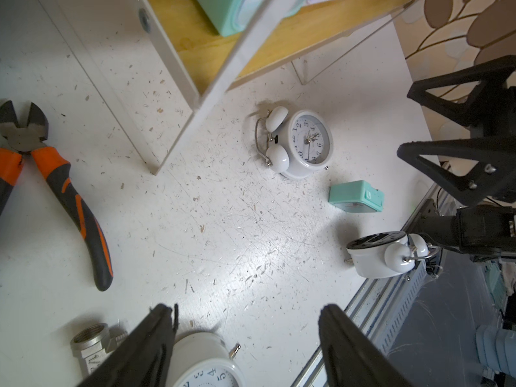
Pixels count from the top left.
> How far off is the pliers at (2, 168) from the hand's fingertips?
approx. 20.0 cm
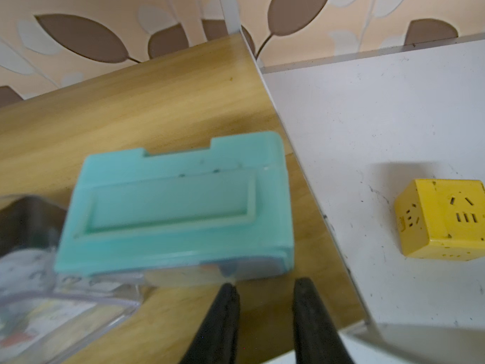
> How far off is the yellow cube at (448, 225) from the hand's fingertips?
approx. 19.3 cm
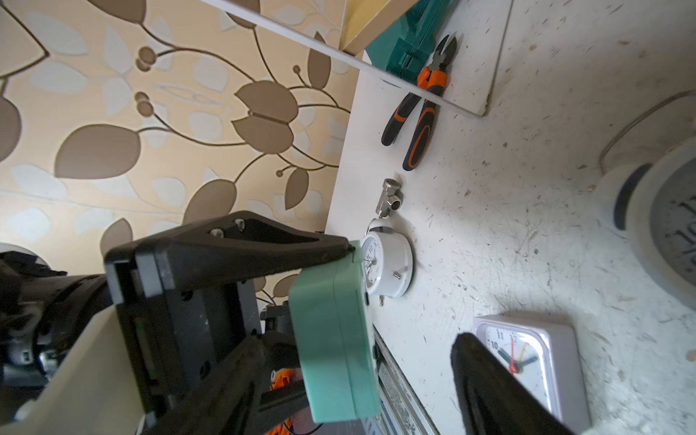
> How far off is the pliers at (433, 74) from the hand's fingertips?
approx. 29.9 cm
